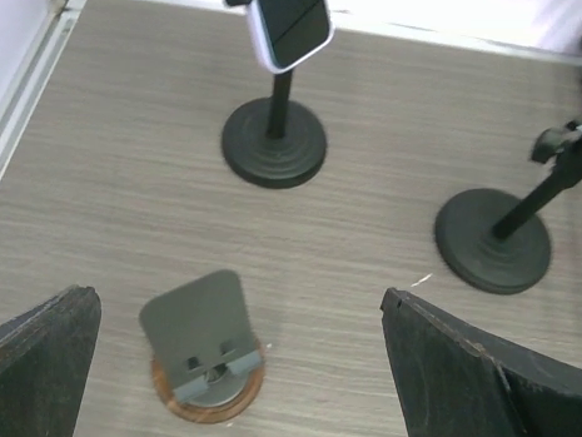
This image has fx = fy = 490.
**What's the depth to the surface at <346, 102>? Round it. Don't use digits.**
Twenty-two inches.

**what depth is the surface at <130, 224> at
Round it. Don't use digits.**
Eighteen inches.

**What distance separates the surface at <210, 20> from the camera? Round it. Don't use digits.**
Twenty-four inches.

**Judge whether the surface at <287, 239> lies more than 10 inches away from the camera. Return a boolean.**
True

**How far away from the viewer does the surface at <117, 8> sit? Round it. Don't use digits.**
Twenty-four inches.

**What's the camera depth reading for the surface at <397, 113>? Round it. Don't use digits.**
Twenty-two inches.

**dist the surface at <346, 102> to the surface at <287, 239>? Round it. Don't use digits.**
Seven inches.

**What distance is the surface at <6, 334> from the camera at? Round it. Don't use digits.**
Four inches.

